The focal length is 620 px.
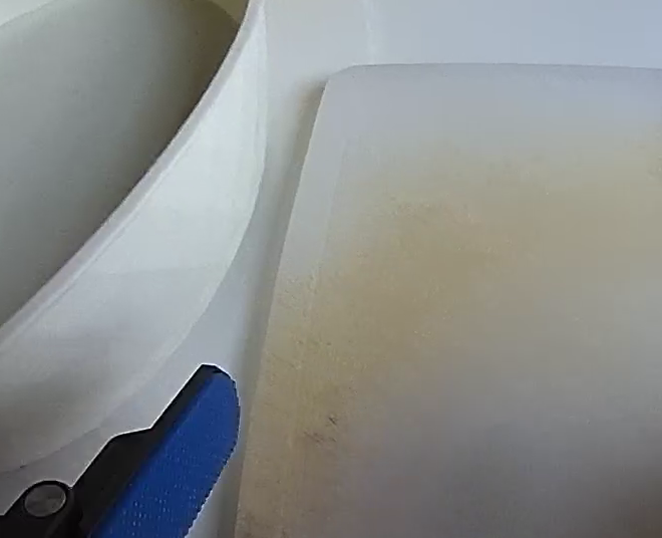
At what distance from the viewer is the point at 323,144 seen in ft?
0.76

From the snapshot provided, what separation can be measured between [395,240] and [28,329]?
0.12 metres

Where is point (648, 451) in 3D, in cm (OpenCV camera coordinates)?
(8.4, 5.3, 14.9)

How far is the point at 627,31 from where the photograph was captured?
254 mm

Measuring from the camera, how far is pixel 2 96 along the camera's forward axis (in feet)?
0.90

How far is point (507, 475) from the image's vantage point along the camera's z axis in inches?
6.13

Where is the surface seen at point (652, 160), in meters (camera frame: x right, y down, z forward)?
(0.115, -0.039, 0.198)

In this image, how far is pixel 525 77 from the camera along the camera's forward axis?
0.760 feet

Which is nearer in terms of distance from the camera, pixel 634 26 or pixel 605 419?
pixel 605 419

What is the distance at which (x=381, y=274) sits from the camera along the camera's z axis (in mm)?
197

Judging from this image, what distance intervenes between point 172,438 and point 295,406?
0.09 m

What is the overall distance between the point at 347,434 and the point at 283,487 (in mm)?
24

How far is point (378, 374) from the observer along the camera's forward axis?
0.587 feet

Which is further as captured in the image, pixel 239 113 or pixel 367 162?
pixel 367 162

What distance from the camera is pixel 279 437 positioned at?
176 millimetres

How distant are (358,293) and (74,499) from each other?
0.13 m

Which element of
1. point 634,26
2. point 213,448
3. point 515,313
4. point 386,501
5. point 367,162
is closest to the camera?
point 213,448

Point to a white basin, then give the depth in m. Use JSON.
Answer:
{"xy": [15, 152], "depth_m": 0.250}
